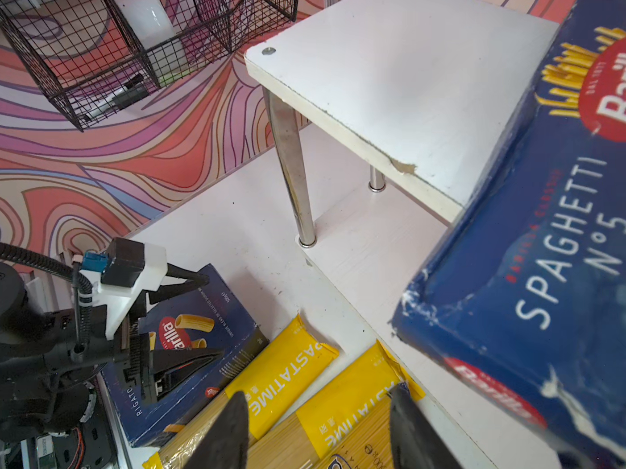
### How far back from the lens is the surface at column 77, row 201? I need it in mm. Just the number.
588

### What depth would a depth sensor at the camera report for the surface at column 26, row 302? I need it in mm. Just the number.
248

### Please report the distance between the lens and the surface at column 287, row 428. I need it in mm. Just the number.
391

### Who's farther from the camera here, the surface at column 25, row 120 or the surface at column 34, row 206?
surface at column 34, row 206

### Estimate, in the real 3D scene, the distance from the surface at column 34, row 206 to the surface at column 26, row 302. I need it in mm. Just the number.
417

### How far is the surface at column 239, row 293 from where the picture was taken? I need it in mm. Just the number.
531

